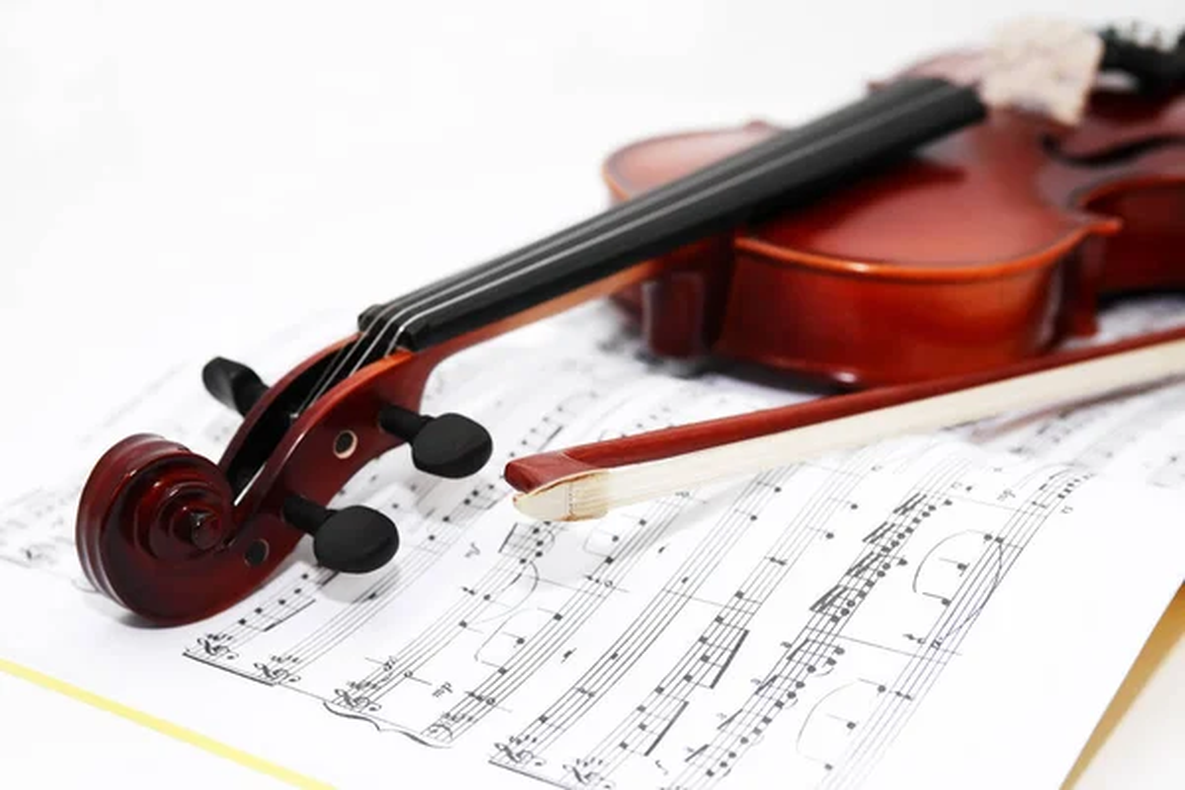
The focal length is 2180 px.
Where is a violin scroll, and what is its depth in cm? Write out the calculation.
Location: (157, 528)
Endpoints: (129, 437), (186, 619)
Size in the image = √((186 - 129)² + (619 - 437)²) = 191 px
Physical size ≈ 4.8 cm
Depth = focal length × physical size / size in the image = 2180 × 4.8 / 191 = 54.8 cm
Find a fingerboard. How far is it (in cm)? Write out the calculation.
Location: (680, 214)
Endpoints: (372, 338), (970, 89)
Size in the image = √((970 - 372)² + (338 - 89)²) = 648 px
Physical size ≈ 20.3 cm
Depth = focal length × physical size / size in the image = 2180 × 20.3 / 648 = 68.3 cm
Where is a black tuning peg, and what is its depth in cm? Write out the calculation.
Location: (344, 534)
Endpoints: (283, 512), (394, 553)
Size in the image = √((394 - 283)² + (553 - 512)²) = 118 px
Physical size ≈ 3.0 cm
Depth = focal length × physical size / size in the image = 2180 × 3.0 / 118 = 55.4 cm
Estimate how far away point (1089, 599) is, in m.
0.562
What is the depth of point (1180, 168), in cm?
75.2
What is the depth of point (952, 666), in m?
0.551
